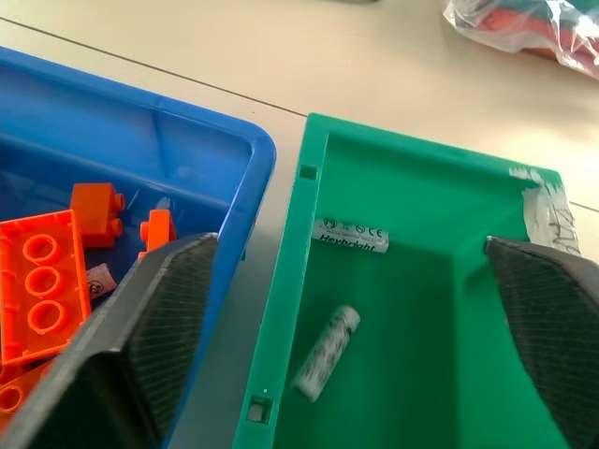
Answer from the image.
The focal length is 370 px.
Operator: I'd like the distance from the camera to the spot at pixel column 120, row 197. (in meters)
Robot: 0.210 m
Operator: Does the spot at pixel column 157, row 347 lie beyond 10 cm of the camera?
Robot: no
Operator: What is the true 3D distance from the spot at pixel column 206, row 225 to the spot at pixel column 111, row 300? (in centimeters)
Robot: 15.4 cm
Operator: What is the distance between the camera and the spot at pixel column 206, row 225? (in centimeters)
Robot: 21.5 cm
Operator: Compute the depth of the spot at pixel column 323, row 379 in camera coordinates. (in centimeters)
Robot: 18.5 cm
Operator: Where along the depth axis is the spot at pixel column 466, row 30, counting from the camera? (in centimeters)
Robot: 34.1 cm
